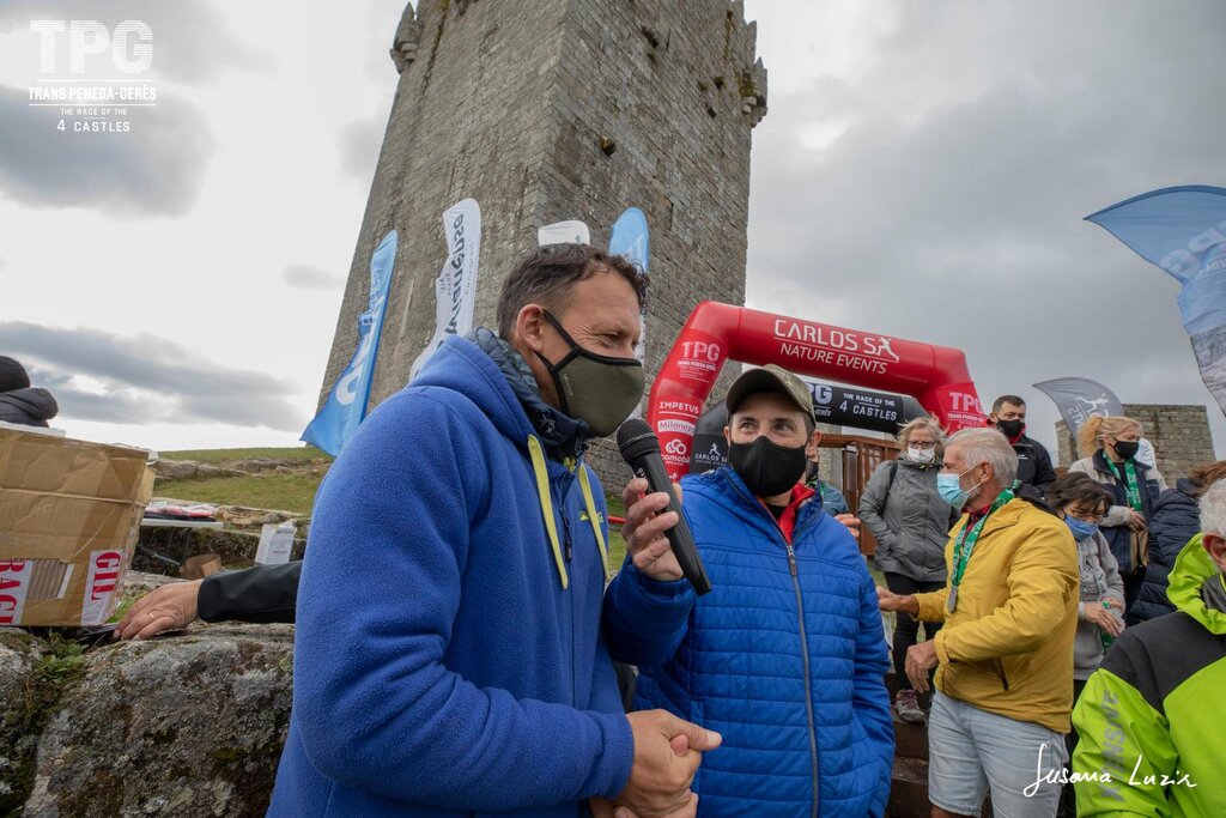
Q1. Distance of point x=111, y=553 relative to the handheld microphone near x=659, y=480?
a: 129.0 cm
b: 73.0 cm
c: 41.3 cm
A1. b

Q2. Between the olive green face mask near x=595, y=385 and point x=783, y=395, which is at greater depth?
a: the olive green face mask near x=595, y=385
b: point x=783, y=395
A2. b

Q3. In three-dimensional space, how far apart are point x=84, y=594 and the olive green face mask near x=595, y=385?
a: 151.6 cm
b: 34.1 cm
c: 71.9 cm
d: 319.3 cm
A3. c

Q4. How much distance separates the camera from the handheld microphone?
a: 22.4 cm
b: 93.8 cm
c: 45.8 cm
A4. b

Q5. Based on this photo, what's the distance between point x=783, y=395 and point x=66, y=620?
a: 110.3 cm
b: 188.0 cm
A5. a

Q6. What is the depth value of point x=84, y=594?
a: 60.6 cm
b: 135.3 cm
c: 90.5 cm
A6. c

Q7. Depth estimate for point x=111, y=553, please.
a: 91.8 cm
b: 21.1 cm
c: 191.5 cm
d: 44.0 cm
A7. a

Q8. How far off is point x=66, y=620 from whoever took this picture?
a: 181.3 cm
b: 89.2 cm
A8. b

